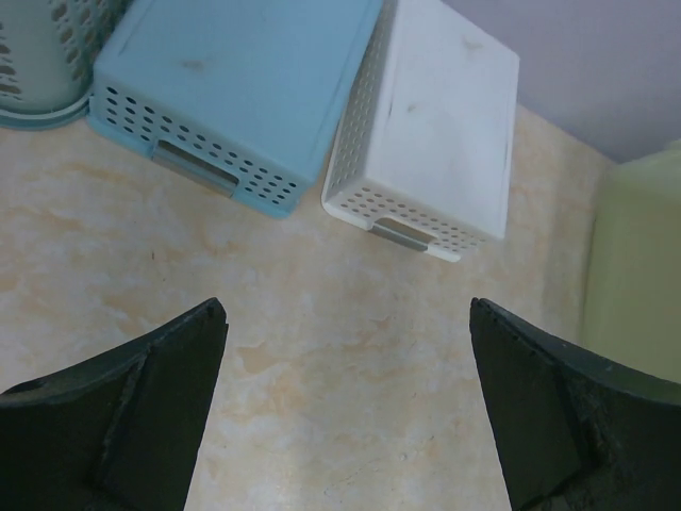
**sideways offset the blue basket near <229, 85> vs gripper
(in centimetres)**
Left: 10.2 centimetres

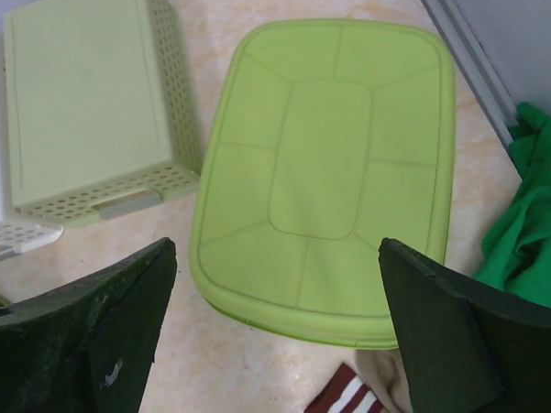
**sideways offset the pale green perforated basket near <88, 111> vs gripper
(in centimetres)**
Left: 22.0 centimetres

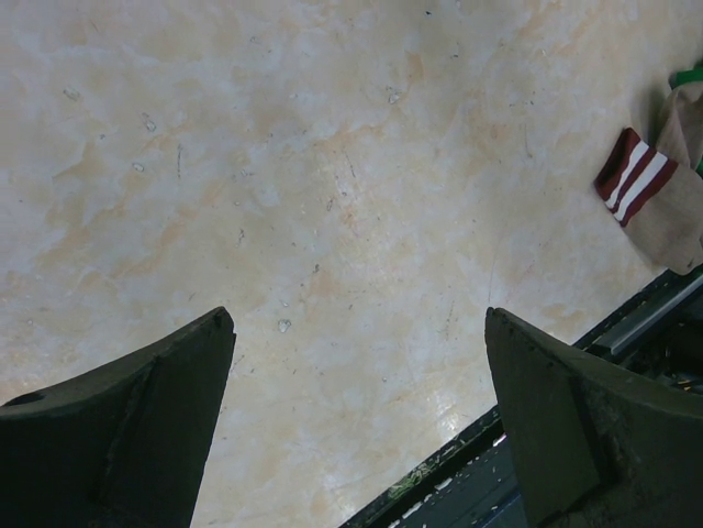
**sideways offset the sock near <648, 198> vs gripper
(in centimetres)**
Right: 26.2 centimetres

